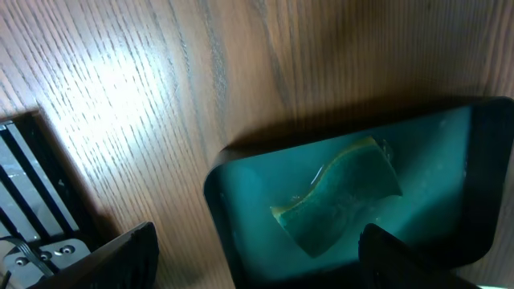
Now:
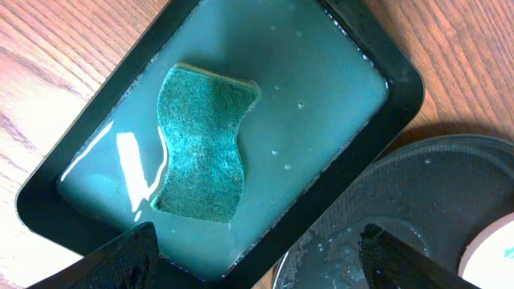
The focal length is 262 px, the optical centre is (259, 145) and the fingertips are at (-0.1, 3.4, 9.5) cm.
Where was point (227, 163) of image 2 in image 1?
[346, 220]
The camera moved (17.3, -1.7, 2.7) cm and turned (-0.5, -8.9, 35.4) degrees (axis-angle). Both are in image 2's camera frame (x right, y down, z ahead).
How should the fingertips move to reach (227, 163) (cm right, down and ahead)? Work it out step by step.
Same point in image 1: (346, 220)
Lens distortion: small
Without the rotation = (346, 220) rotated by (0.5, 8.9, -35.4) degrees = (421, 141)
Parallax in x = 421 - 227 = 194 px
Pixels from centre = 421 - 259 = 162 px
Depth = (focal length * move right - pixels from centre * move ahead) / parallax = (262 * 17.3 - 162 * 2.7) / 194 = (4532.6 - 437.4) / 194 = 4095.2 / 194 = 21.1 cm
Right of the camera = (x - centre x) * depth / focal length = (227 - 259) * 21.1 / 262 = -2.6 cm
Down from the camera = (y - centre y) * depth / focal length = (163 - 145) * 21.1 / 262 = 1.4 cm
From the fingertips = (right, down, depth) - fingertips = (-2.6, 1.4, 21.1) - (-0.1, 3.4, 9.5) = (-2.5, -2.0, 11.6) cm
If I closed now, would that point be between the fingertips? no
